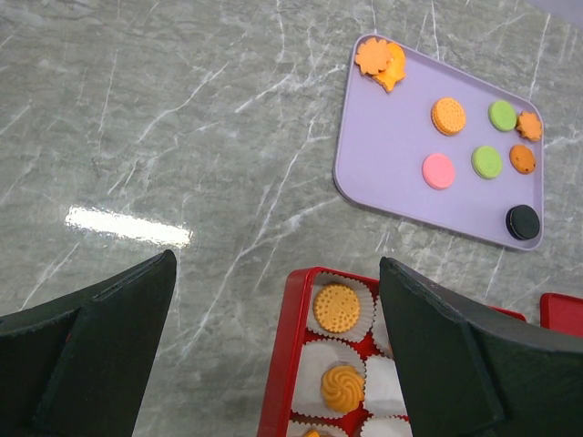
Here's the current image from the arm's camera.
<question>For alignment with the lilac tray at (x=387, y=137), is a left correction of the hand required?</question>
<answer>No.</answer>
<question>What's the fingertip-to-target distance if the target is the pink disc?</question>
<answer>35.4 cm.</answer>
<question>How far from the camera would you say the lilac tray is?</question>
<answer>42.8 cm.</answer>
